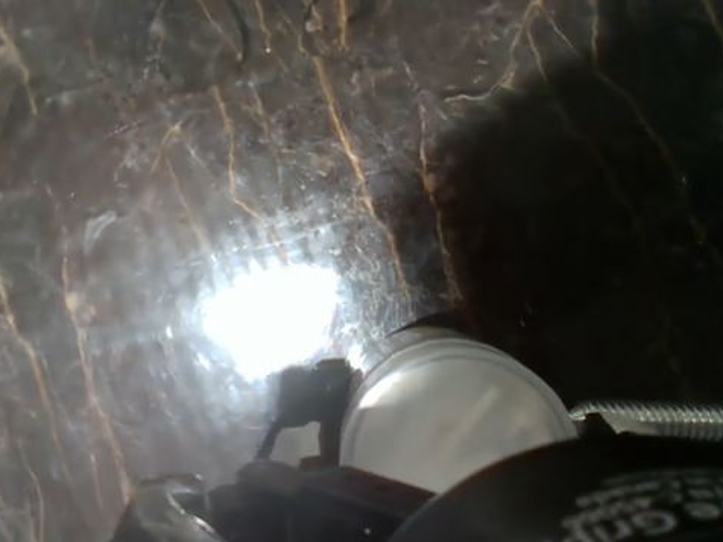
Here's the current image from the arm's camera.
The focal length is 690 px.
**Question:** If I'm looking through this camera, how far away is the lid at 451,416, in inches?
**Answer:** About 8.0 inches

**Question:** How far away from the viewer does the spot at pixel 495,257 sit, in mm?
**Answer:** About 268 millimeters

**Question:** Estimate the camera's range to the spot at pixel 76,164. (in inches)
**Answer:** About 10.4 inches

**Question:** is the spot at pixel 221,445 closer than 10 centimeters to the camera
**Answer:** No

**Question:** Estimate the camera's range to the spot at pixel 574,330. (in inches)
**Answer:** About 10.5 inches

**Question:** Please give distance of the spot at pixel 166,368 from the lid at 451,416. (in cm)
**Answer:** About 12.0 centimeters

